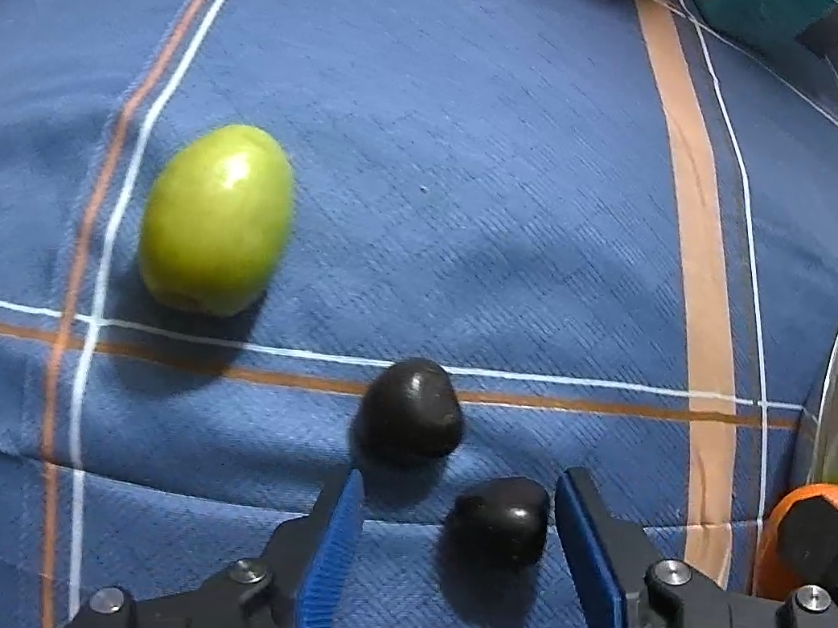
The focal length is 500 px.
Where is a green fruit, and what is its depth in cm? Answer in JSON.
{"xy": [220, 207], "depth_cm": 9.8}
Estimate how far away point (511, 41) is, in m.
0.17
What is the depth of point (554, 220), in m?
0.16
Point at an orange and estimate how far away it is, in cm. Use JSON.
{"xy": [774, 580], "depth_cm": 10.1}
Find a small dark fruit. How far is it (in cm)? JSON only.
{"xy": [497, 523], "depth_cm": 11.6}
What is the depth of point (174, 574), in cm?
10.7
